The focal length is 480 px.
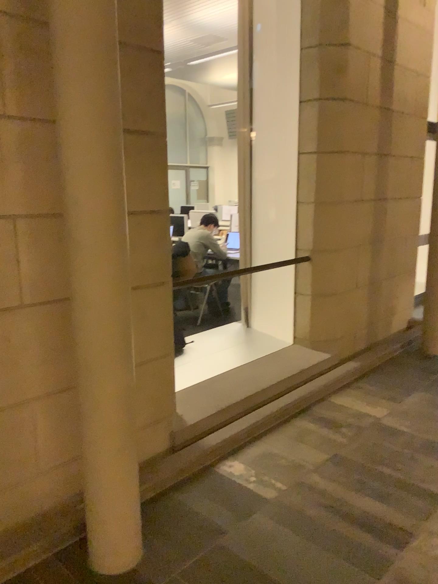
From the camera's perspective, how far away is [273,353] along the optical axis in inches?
159

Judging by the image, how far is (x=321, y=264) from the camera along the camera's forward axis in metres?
4.01

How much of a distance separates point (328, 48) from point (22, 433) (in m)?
3.39

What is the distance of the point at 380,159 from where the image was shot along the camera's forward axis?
14.4ft

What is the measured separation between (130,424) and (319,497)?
108 cm

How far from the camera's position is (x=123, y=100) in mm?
2268

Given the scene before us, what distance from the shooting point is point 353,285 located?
430 cm

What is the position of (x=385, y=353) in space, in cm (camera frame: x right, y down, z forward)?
(150, 61, 435)

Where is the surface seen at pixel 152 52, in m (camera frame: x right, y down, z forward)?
(-0.32, -1.13, 2.35)

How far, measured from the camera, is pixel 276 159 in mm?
4223

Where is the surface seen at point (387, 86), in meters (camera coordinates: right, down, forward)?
(1.50, -1.76, 4.28)

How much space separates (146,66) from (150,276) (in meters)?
1.02

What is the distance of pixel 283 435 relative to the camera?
2.95 m

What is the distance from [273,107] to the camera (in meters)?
4.14

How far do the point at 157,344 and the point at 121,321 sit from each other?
861mm

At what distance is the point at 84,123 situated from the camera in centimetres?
157

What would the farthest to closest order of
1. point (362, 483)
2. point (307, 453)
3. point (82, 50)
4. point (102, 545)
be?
point (307, 453)
point (362, 483)
point (102, 545)
point (82, 50)

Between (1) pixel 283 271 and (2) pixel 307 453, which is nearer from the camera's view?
(2) pixel 307 453

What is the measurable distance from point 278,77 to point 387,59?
102cm

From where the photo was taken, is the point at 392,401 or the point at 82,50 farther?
the point at 392,401

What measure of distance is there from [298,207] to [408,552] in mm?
2662

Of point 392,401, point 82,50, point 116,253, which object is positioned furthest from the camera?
point 392,401

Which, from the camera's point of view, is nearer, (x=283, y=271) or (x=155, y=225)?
(x=155, y=225)
